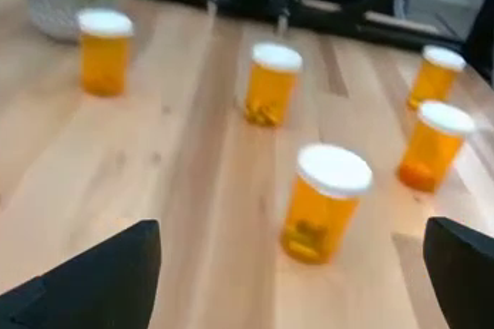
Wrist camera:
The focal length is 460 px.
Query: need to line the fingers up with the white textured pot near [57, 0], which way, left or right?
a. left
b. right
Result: a
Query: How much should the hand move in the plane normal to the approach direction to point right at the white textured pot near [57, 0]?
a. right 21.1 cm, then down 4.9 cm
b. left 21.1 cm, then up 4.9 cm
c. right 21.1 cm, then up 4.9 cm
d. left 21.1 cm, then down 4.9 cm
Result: b
